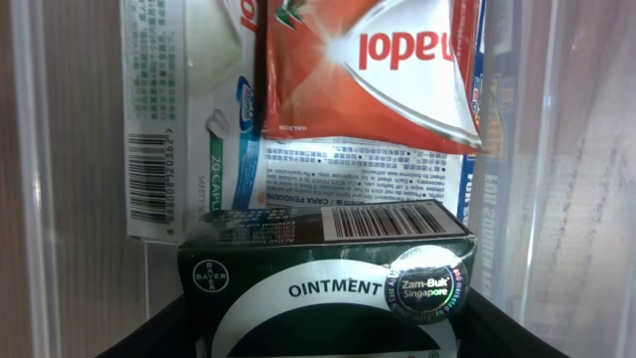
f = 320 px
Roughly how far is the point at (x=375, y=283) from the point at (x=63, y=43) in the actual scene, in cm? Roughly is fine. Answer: Around 23 centimetres.
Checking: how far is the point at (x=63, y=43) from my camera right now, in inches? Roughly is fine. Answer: Around 8 inches.
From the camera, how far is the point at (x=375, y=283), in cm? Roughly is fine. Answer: Around 7 centimetres.
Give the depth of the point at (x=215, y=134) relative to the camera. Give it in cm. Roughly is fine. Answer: Around 9 centimetres.
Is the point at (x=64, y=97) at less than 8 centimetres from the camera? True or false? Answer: False.
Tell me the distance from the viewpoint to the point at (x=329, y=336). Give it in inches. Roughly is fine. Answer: Around 3 inches.
